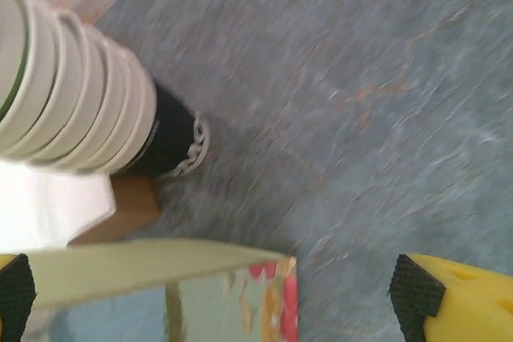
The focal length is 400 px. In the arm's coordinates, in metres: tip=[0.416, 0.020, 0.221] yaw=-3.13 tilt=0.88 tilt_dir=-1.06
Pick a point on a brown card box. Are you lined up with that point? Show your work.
Brown card box: at (137, 207)
Going straight down, the gripper lands at: (363, 251)
Error right in the image: about -0.166 m
Error up in the image: about 0.035 m
Image right, in the arm's axes = (cos(yaw), sin(yaw)) = (cos(-3.13), sin(-3.13)) = (-1.000, -0.012)
Image up, in the arm's axes = (-sin(yaw), cos(yaw)) = (0.012, -1.000)
Move = error right * image right + error up * image up = -0.166 * (-1.000, -0.012) + 0.035 * (0.012, -1.000) = (0.166, -0.033) m
Target = tip + move = (0.416, 0.020) + (0.166, -0.033) = (0.582, -0.013) m
Distance to move = sqrt(0.166^2 + (-0.033)^2) = 0.169 m
Lined up (within 0.02 m)? 0.169 >= 0.02, so no
